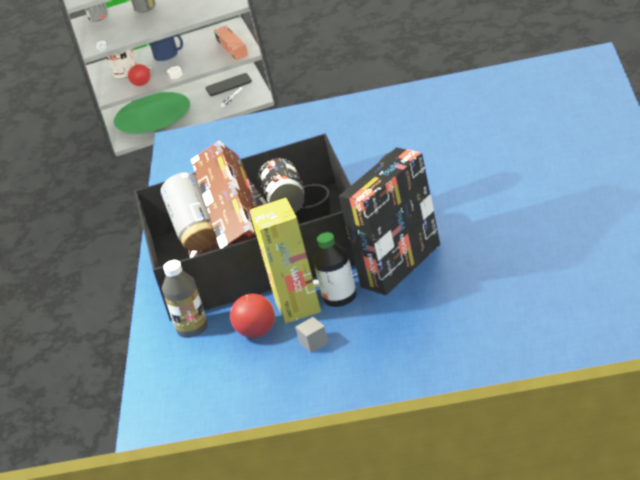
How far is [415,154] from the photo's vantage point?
8.815 feet

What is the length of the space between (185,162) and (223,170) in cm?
45.5

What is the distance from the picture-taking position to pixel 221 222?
9.083ft

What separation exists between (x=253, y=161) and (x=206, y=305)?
0.35 meters

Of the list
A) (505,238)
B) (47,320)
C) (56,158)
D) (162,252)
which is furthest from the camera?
(56,158)

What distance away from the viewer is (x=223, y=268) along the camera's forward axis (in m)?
2.75

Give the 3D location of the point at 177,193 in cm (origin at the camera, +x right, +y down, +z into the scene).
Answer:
(-26.9, -8.8, 281.2)

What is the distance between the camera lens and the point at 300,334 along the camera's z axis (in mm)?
2616

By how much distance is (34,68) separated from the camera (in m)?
5.26

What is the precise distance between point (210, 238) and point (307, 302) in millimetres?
247

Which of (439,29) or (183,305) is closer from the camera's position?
(183,305)

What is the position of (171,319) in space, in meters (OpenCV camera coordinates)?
(-0.277, 0.148, 2.778)

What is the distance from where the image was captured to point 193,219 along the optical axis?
2.78 m

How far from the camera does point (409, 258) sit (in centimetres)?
273.2

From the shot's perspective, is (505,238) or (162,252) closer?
(505,238)

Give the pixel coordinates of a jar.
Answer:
[188, 211]

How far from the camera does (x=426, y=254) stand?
2771 millimetres

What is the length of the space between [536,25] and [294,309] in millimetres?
2327
